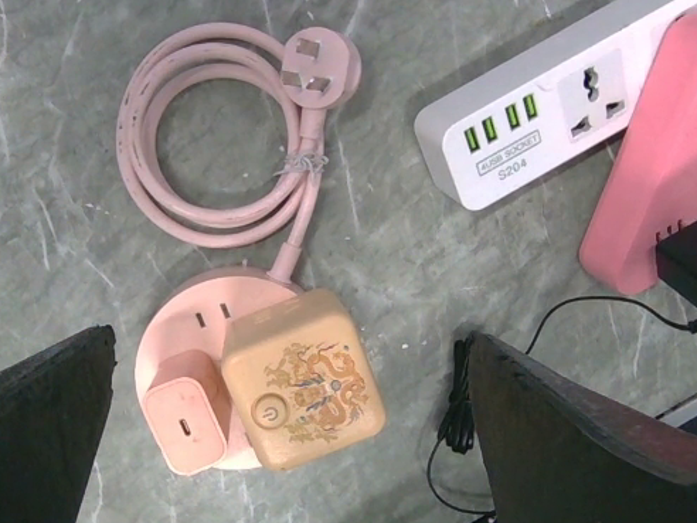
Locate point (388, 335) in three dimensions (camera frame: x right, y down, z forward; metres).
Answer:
(0.022, 0.041, 0.339)

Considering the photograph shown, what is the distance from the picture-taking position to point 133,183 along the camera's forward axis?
298 millimetres

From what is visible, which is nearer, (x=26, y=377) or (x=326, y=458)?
(x=26, y=377)

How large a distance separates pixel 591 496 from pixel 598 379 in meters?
0.301

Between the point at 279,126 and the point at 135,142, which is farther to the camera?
the point at 279,126

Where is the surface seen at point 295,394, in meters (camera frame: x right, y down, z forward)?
(-0.022, 0.053, 0.244)

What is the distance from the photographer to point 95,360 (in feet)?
0.437

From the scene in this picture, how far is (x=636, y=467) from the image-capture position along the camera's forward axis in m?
0.074

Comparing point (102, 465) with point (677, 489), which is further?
point (102, 465)

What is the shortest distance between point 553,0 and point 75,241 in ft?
0.909

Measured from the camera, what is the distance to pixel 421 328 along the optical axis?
0.341m

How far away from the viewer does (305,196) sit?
30.8 centimetres

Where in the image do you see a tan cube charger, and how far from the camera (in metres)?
[302,381], 0.244 metres

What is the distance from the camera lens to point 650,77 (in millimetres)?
295

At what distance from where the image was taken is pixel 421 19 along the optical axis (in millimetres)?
316

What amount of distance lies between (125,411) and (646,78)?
312 mm

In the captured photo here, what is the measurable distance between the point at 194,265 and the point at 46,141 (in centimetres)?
9.6

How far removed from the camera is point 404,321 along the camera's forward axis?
33.9 cm

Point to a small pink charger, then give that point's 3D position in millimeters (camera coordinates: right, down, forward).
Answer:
(190, 423), at (-67, 69, 255)
